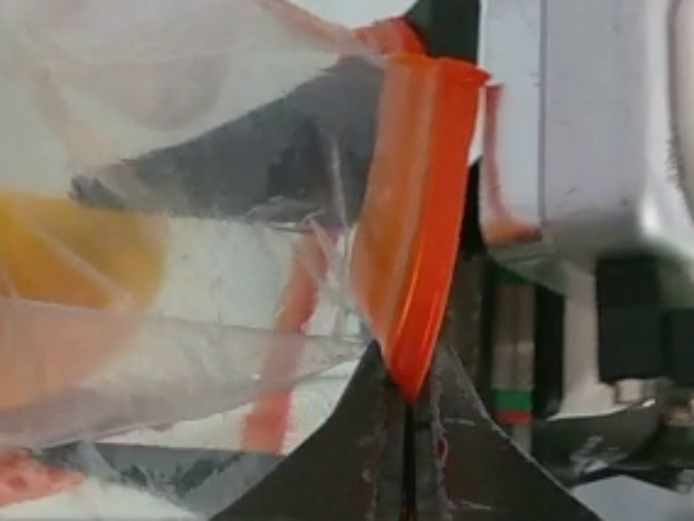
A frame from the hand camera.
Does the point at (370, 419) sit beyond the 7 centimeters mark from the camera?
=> yep
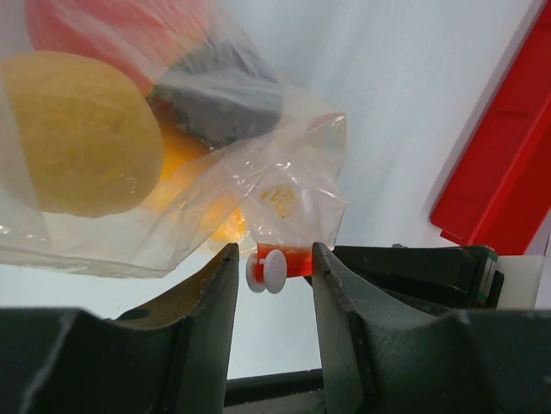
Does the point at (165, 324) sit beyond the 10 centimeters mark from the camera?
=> nope
